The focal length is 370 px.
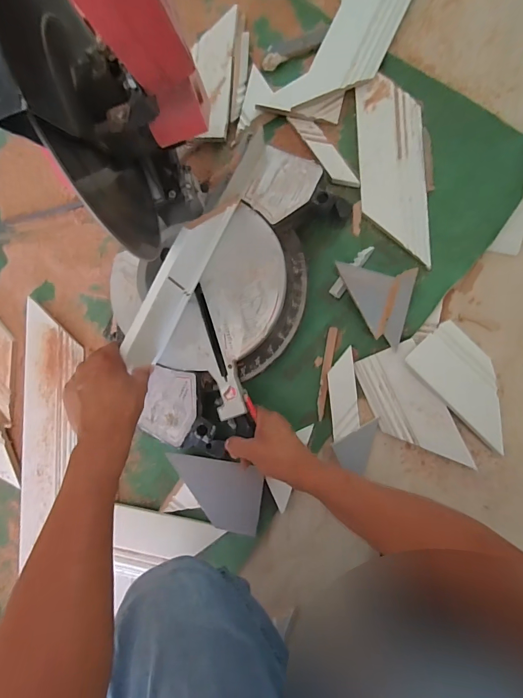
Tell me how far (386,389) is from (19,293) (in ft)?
2.150

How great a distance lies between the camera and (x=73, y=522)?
32.5 cm

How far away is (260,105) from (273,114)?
0.087 feet

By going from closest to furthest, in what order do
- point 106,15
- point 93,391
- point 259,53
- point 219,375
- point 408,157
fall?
point 106,15 < point 93,391 < point 219,375 < point 408,157 < point 259,53

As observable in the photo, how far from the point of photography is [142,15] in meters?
0.193

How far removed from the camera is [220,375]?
0.529 m

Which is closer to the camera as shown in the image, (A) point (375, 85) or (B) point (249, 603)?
(B) point (249, 603)

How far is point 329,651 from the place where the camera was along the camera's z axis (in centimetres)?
53.7

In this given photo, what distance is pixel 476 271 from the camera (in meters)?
0.566

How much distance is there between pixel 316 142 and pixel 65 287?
49.5 centimetres

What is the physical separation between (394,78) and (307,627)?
0.853m

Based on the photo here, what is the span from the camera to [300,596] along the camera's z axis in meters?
0.560

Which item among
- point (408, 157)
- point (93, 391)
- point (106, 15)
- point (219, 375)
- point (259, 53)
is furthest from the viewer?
point (259, 53)

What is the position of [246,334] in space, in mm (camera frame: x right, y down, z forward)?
(-21, -20, 526)

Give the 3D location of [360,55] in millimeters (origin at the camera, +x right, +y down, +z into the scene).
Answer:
(157, -466, 596)

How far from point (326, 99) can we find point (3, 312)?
2.185ft

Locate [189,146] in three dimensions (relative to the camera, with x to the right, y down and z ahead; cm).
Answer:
(-12.4, -34.8, 64.4)

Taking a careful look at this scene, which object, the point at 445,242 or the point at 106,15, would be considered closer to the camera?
the point at 106,15

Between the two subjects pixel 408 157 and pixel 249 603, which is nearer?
pixel 249 603

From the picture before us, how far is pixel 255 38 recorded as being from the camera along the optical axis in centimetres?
64.9

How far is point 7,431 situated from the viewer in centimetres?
63.4

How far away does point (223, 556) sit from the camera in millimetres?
580

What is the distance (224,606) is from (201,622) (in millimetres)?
31
